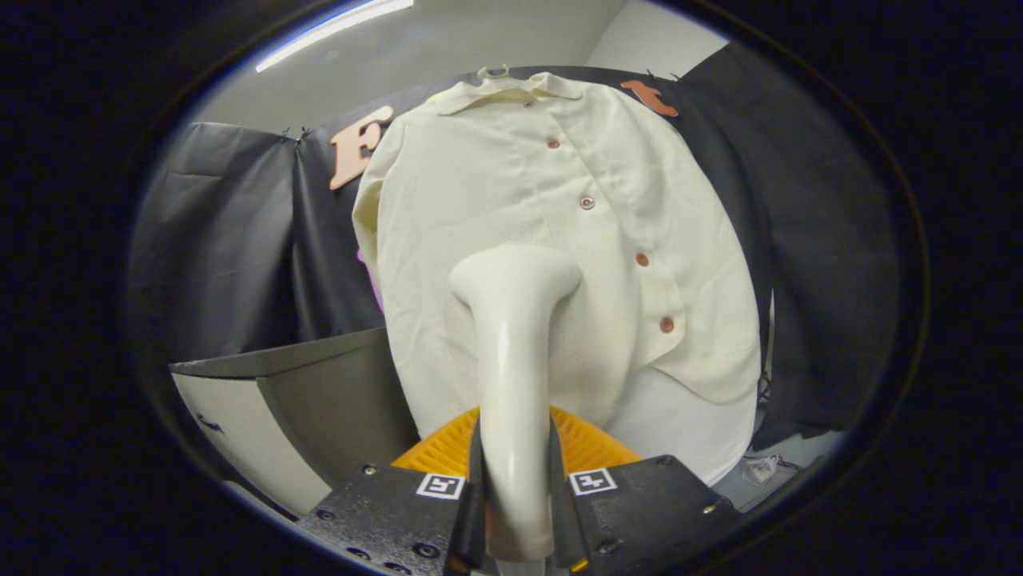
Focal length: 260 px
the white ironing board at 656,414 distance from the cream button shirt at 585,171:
11.5 inches
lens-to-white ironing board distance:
8.1 inches
